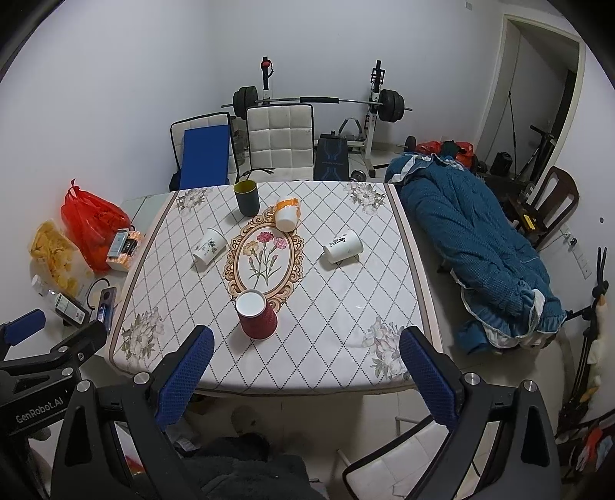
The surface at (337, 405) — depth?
1.024 m.
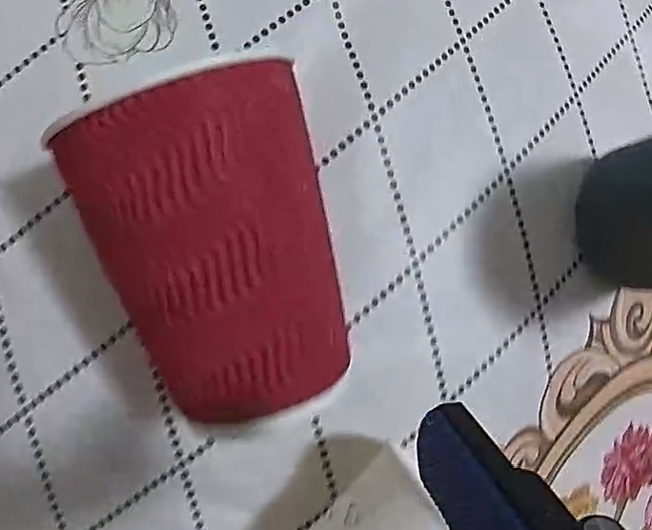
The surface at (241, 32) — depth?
0.237 m.
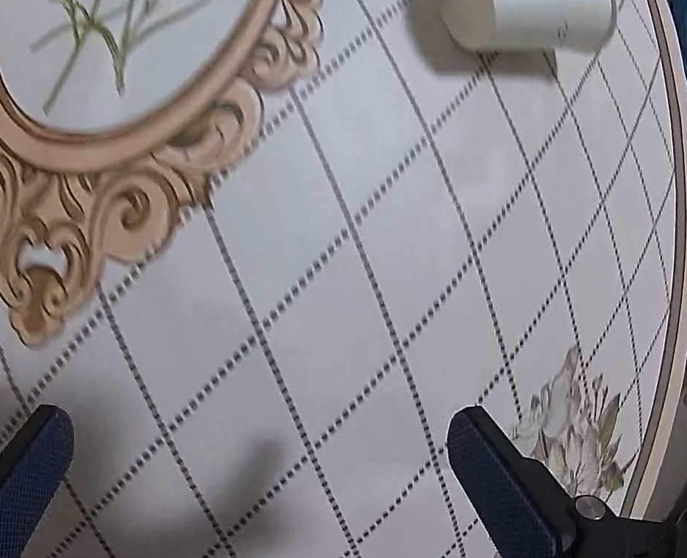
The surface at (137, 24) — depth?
0.177 m.
